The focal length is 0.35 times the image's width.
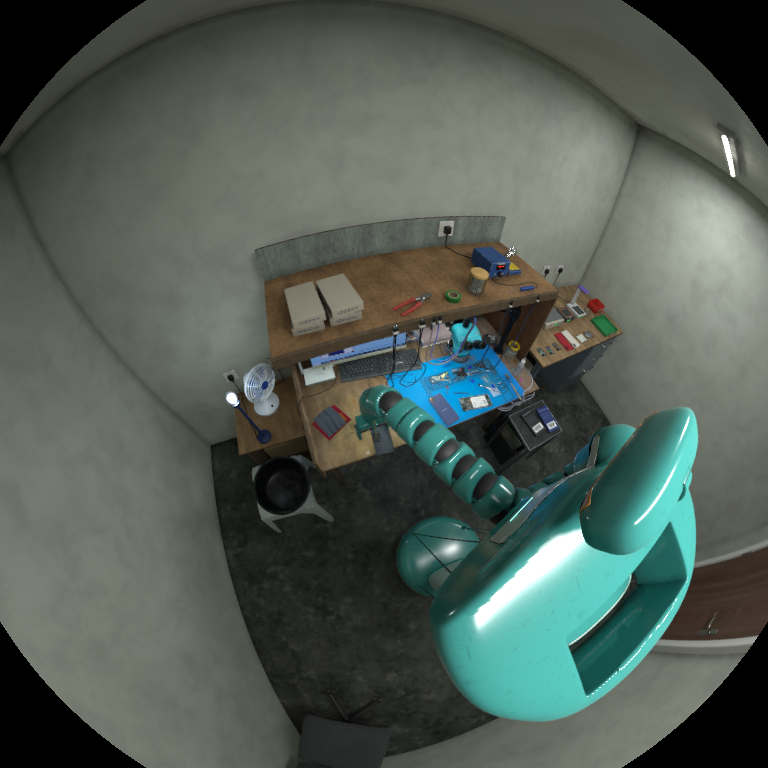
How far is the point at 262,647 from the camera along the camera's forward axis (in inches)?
43.06

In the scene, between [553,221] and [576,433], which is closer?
[553,221]

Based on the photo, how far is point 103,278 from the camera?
0.68 meters

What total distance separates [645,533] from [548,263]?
7.059 feet

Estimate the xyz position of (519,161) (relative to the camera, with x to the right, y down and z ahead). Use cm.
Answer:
(71.2, -117.0, 96.5)

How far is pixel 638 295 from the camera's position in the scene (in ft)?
4.77

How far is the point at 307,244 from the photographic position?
3.315ft

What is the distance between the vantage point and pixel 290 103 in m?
0.54

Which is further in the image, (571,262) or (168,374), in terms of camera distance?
(571,262)

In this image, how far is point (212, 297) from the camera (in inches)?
41.74

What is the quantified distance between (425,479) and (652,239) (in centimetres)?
260.8

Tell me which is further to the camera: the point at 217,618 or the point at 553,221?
the point at 553,221

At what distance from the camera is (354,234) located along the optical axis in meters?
1.05

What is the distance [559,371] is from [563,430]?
1.760ft

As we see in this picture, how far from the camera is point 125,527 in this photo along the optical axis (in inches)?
27.74

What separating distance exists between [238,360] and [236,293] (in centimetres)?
45.9

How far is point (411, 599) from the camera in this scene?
1.38 metres

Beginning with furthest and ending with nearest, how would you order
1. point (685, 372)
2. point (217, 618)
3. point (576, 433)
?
point (576, 433) → point (685, 372) → point (217, 618)

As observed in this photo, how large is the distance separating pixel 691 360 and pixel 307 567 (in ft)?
10.51

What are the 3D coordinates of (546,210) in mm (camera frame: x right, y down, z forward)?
(1038, -1109, 1273)

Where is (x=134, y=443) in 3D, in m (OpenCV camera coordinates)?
(-1.337, 0.319, 0.999)

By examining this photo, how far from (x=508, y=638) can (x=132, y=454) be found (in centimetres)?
164.7

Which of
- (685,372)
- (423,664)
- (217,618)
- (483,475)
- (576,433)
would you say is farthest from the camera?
(576,433)
